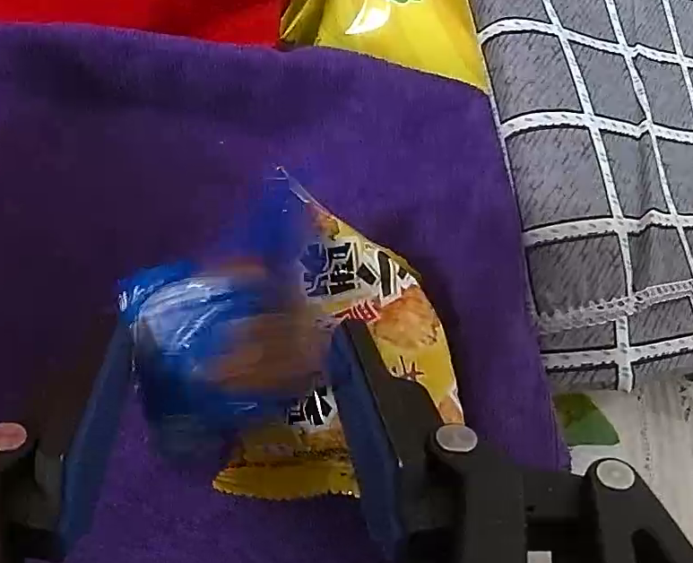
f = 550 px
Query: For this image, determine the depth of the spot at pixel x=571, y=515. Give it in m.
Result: Roughly 0.078 m.
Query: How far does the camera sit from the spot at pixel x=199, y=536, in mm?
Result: Estimated at 140 mm.
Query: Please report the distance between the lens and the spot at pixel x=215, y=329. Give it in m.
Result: It's roughly 0.117 m from the lens.
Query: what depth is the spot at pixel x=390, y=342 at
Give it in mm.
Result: Around 139 mm.
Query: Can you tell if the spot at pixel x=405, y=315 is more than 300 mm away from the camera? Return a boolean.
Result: False
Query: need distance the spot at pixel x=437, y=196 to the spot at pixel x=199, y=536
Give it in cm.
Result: Close to 13.1 cm.
